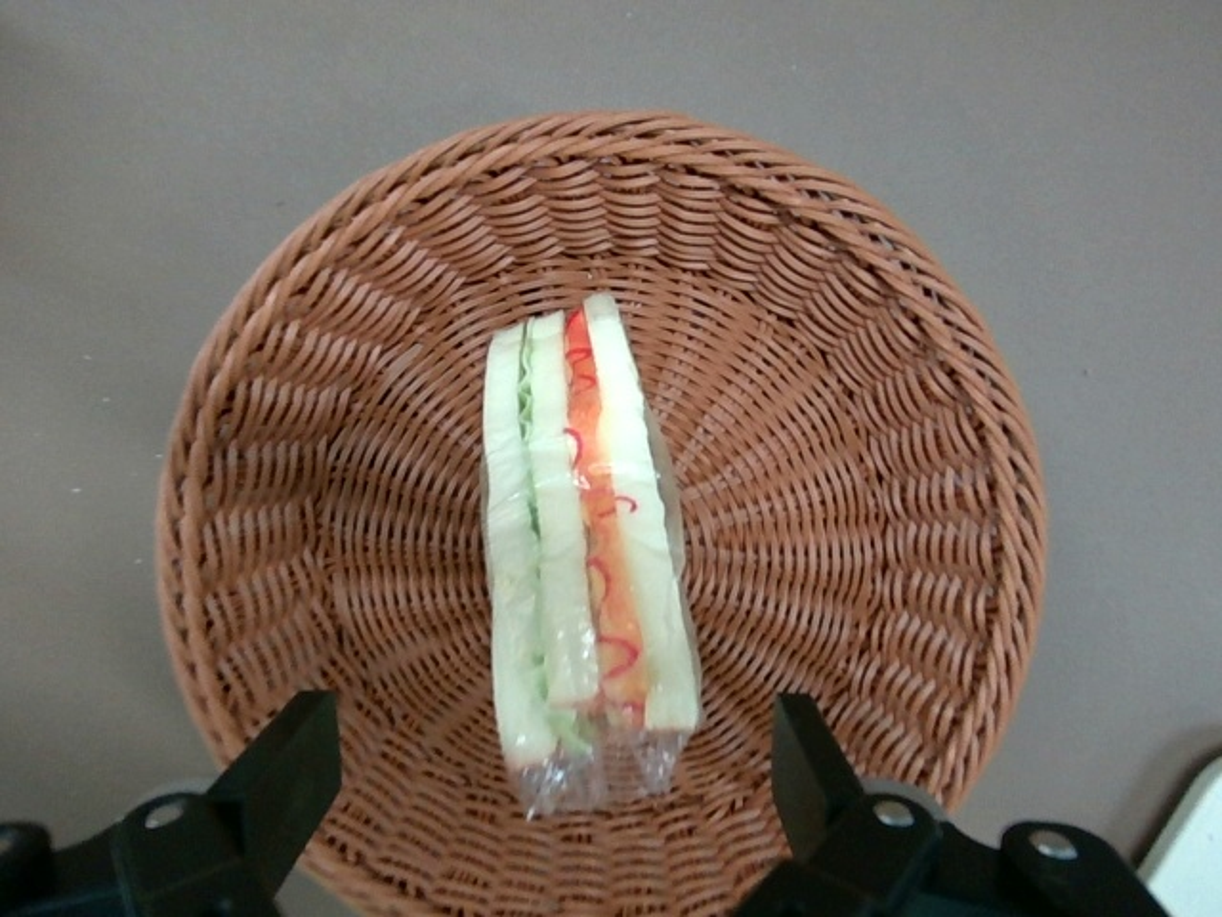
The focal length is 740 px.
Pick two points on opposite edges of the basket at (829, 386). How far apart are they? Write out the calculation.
Physical size ≈ 29.0 cm
Opposite edges: (159, 513), (1043, 513)
Size in pixels = 1043 - 159 = 884 px
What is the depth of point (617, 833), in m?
0.29
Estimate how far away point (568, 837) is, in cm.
29.3
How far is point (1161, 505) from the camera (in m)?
0.30
